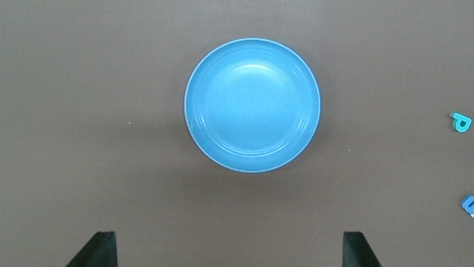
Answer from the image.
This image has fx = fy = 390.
Query: How far left/right, up/down and in/out from the fingertips is the blue plate at (x=253, y=94) (centimeters)? Reply in plain English.
Result: Travel 0.7 centimeters right, 2.6 centimeters up and 41.6 centimeters forward.
